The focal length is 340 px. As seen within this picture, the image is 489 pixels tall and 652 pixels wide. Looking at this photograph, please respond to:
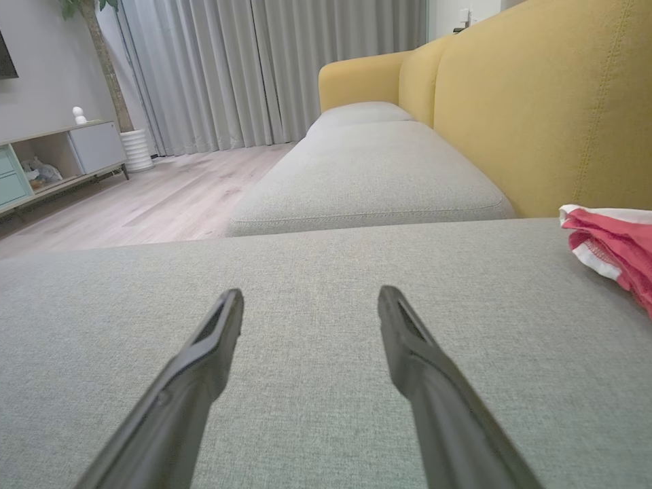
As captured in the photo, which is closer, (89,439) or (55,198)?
(89,439)

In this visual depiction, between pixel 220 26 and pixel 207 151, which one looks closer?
pixel 220 26

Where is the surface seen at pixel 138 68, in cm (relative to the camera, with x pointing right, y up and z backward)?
(-197.4, 186.2, -351.8)

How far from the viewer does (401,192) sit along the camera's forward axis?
2.086 ft

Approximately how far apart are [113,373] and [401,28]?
3.767 metres

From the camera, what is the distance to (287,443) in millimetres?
174

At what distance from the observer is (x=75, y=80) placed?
108.21 inches

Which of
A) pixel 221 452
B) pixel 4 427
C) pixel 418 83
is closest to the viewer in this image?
pixel 221 452

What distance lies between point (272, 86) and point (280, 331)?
3.704m

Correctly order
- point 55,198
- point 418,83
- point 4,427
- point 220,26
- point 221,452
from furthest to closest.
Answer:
point 220,26
point 55,198
point 418,83
point 4,427
point 221,452

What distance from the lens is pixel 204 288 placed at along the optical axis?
321mm

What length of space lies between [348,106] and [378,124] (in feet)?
3.911

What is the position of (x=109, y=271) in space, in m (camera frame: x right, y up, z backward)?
(-0.265, -0.032, -0.390)

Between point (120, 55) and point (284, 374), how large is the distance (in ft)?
14.203

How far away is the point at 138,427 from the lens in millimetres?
58

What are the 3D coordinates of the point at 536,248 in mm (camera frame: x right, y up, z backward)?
(212, -4, -349)

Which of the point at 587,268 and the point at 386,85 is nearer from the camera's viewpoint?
the point at 587,268

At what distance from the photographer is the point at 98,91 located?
300.2cm

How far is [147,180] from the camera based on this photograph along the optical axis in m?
2.756

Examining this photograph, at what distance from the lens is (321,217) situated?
0.621 meters

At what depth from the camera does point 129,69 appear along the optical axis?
3.512 m

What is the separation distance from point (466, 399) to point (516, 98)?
80.0 centimetres

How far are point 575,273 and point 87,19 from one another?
12.472 ft
